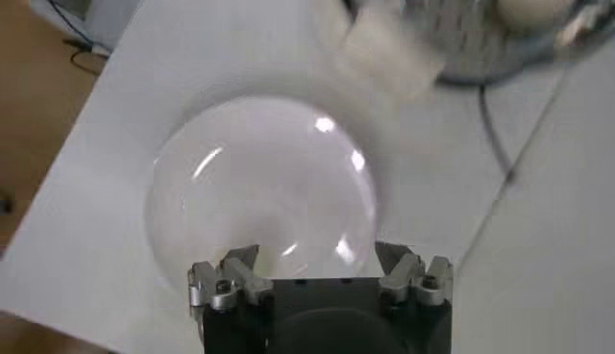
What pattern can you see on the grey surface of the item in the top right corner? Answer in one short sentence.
It has a pattern of many small spots that look like holes.
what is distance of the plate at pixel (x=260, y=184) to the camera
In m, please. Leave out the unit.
0.447
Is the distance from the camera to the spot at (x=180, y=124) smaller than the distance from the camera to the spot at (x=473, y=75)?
No
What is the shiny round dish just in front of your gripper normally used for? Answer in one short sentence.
It is normally used for serving or holding food.
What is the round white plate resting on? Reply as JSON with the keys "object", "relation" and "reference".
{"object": "plate", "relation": "on", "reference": "white table"}
